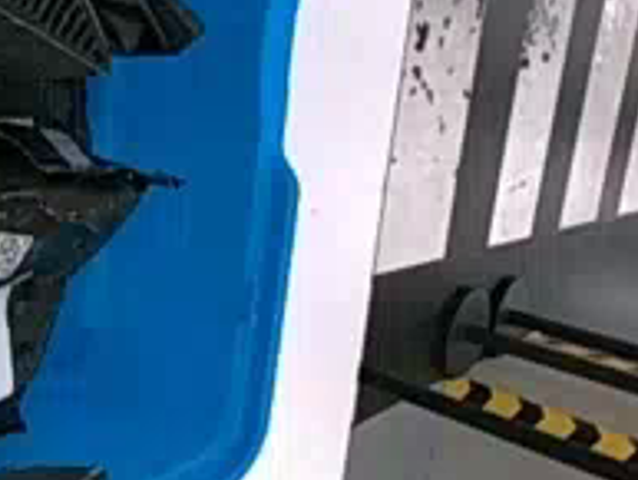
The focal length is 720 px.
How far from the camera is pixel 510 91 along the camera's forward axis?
2361 mm

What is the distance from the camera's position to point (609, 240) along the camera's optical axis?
149.71 inches

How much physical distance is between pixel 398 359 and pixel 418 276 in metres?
0.261

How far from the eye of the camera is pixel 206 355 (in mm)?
267

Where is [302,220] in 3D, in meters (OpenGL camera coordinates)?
(-0.008, 0.010, -0.384)

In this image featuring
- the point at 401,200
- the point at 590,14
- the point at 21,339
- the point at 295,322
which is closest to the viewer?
the point at 21,339

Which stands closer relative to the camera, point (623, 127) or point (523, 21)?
point (523, 21)

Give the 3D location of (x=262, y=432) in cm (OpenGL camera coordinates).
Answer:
(-2.1, -7.3, -26.8)

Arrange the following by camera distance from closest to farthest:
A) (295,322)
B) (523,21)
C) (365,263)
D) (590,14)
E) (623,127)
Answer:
(295,322) → (365,263) → (523,21) → (590,14) → (623,127)

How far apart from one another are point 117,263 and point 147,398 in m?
0.053

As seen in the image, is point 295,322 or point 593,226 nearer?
point 295,322

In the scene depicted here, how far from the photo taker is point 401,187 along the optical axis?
1940mm

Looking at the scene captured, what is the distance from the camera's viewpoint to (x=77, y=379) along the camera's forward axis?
282 mm

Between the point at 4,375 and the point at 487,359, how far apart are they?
2576 millimetres

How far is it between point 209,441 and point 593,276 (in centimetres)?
372.8

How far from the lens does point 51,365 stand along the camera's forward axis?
281mm

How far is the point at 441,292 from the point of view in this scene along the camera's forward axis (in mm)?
2295

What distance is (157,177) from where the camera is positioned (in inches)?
8.31

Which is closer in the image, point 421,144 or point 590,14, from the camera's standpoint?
point 421,144

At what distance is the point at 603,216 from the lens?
11.743ft

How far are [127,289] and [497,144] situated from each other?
87.20 inches

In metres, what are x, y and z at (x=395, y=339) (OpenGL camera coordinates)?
(0.229, -0.298, -2.121)

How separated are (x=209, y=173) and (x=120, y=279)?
59 millimetres
